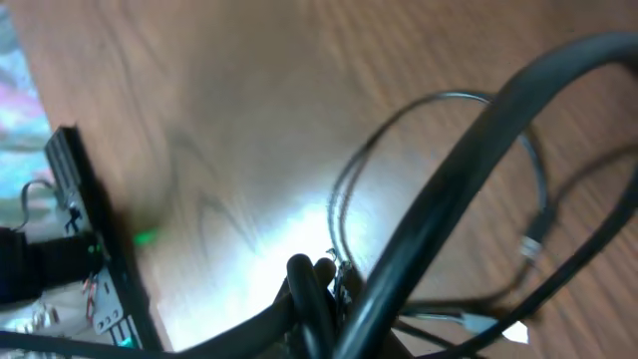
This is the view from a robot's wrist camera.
What distance is there between the point at (x=603, y=306) and the point at (x=620, y=87) in m? Round it. Just the number.
Answer:
0.14
When you look at this photo, can you tell me which of the two, the point at (x=334, y=40) or the point at (x=283, y=316), is positioned farther away from the camera that took it?
Answer:
point at (x=334, y=40)
Camera distance of the point at (x=453, y=142) in m? Round it. Just the number.
Answer:
0.25
